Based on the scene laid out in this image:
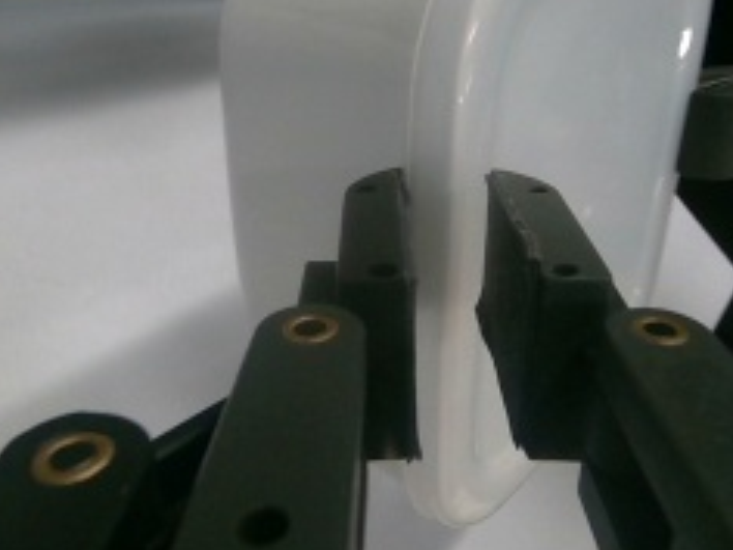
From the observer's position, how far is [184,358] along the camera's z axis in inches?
8.53

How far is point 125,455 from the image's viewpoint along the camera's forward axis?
6.2 cm

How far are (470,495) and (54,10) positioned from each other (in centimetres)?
23.0

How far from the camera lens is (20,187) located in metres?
0.212

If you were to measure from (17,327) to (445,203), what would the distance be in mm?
138

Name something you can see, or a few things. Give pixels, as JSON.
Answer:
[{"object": "white container", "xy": [520, 76]}]

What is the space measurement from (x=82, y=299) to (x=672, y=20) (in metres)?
0.184

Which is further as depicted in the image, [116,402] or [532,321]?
[116,402]

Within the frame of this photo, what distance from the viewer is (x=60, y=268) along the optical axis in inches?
8.16

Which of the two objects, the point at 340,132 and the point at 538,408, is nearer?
the point at 538,408

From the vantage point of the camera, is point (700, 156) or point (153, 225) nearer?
point (700, 156)

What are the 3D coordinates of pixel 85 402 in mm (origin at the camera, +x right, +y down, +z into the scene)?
(-78, 35, 193)

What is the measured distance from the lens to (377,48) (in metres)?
0.121

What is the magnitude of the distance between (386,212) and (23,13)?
0.688ft

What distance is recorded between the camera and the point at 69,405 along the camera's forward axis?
190mm

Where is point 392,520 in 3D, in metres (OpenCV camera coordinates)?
(0.009, 0.083, 0.232)

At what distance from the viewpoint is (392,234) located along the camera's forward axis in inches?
3.64

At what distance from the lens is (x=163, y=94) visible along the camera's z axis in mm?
264
